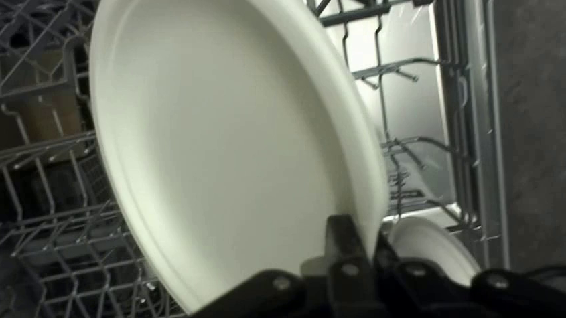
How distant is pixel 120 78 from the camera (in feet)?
0.755

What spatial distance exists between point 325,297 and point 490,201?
0.920 feet

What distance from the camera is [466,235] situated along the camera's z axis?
40.0 cm

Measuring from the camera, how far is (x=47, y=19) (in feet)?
1.155

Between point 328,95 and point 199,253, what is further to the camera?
point 199,253

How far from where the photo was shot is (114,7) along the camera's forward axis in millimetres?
201

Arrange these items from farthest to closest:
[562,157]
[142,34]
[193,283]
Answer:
[562,157] → [193,283] → [142,34]

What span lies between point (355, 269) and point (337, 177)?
5.0cm

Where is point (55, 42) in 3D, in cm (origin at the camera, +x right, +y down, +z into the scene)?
(-15.9, -8.1, 34.0)

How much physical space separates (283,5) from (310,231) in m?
0.088

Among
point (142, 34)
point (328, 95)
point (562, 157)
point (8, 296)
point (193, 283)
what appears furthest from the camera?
point (562, 157)

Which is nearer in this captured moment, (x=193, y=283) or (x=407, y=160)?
(x=193, y=283)

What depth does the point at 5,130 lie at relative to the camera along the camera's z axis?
48.4cm

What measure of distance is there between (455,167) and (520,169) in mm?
831

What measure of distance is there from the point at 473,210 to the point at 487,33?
0.433 feet

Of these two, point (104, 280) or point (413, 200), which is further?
point (104, 280)

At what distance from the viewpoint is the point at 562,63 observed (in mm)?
1095

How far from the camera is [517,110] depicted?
1.118 metres

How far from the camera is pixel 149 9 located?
7.83 inches

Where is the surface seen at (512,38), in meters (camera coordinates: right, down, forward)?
(0.480, -0.252, 1.080)

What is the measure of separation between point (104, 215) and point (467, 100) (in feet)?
1.126

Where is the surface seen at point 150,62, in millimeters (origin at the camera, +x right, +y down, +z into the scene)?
(-59, -43, 219)

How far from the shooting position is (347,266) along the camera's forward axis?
0.128 m
